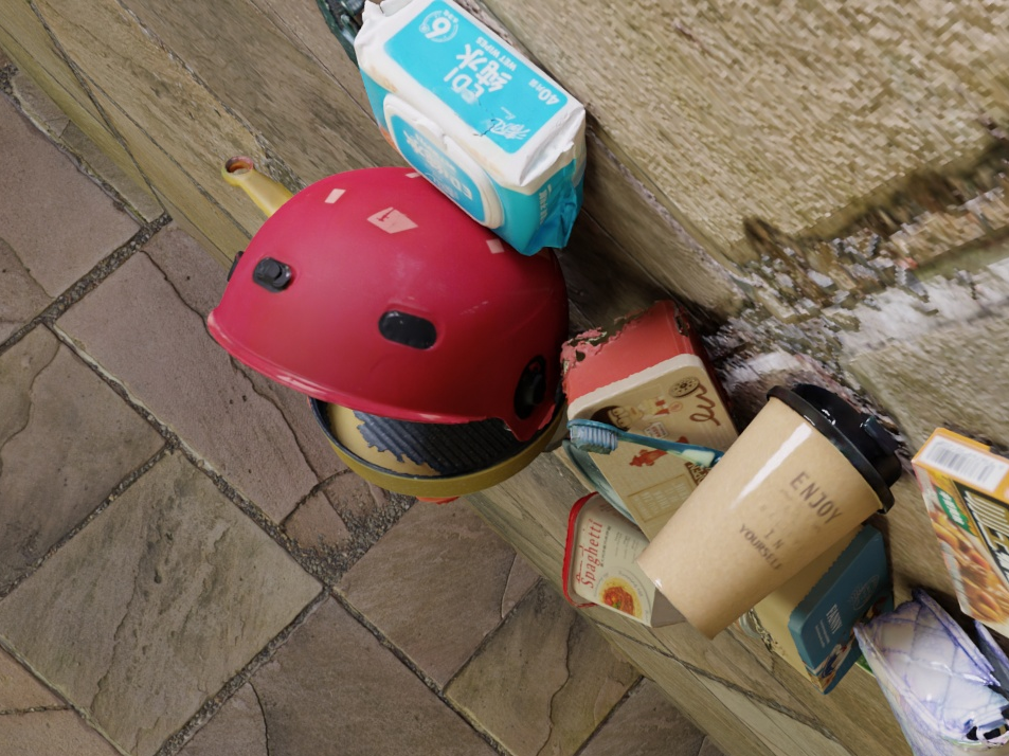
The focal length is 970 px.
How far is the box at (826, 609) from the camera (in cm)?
66.3
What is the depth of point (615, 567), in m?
0.858
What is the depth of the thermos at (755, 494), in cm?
53.7
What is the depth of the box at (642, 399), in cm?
61.8
